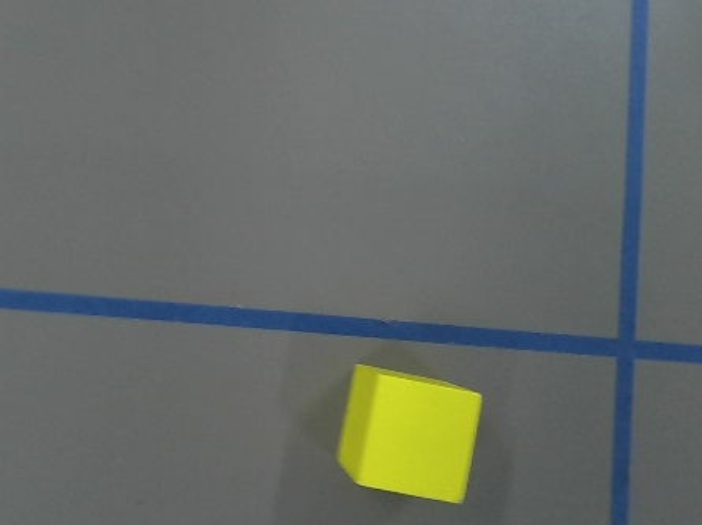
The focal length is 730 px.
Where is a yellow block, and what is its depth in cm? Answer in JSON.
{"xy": [407, 439], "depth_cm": 33.3}
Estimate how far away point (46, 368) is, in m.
0.37
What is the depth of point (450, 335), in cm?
38.8
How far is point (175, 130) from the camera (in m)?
0.39
